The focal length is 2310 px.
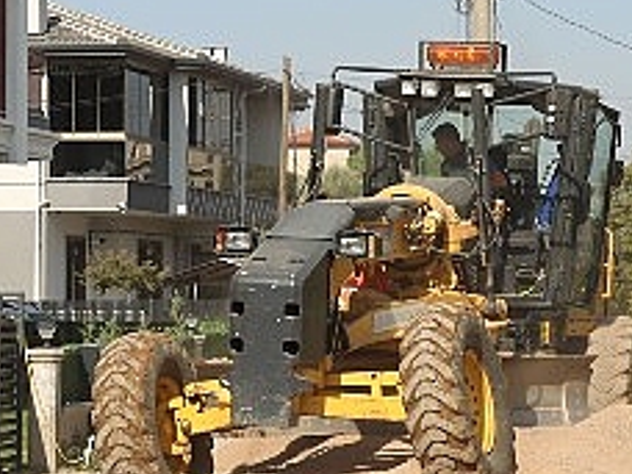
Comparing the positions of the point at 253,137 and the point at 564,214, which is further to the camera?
the point at 253,137

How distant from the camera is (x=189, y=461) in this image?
17900mm

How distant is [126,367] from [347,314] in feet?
5.93

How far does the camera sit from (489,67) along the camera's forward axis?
2038 cm

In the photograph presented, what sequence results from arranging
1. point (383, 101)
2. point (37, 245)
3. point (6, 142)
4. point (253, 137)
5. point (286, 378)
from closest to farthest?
point (286, 378), point (383, 101), point (6, 142), point (37, 245), point (253, 137)

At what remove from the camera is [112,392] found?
55.4ft

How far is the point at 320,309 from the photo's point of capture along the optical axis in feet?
55.2

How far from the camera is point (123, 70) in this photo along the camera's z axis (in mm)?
45895

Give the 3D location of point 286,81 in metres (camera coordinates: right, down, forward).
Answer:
(-0.59, -3.18, 47.19)

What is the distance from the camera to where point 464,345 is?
16502mm

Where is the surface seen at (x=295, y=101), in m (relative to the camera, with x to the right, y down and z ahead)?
(-0.51, -3.32, 56.29)

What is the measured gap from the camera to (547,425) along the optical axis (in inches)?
808

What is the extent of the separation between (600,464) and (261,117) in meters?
40.0

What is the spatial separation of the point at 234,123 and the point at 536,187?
32.7 m

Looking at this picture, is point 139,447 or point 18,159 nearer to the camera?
point 139,447

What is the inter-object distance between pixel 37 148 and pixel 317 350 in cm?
1336

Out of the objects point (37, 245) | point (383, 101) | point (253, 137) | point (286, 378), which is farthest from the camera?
point (253, 137)

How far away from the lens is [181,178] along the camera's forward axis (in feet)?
160

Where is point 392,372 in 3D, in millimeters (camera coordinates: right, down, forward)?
(576, 1025, 17414)

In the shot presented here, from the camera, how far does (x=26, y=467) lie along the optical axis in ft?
74.4

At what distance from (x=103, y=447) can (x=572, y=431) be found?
4.72 m

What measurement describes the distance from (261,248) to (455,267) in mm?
2619

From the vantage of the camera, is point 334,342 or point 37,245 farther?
point 37,245
